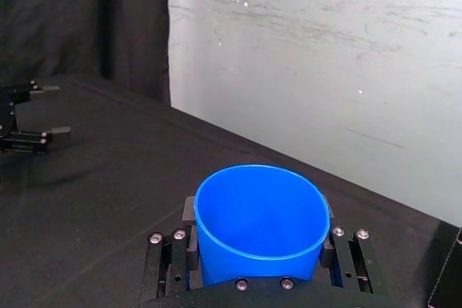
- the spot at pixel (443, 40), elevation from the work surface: 6.5 inches
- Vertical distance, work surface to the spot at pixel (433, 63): 4.9 inches
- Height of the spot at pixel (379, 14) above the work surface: 7.6 inches
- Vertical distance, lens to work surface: 10.3 inches
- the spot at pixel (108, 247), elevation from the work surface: 0.0 inches
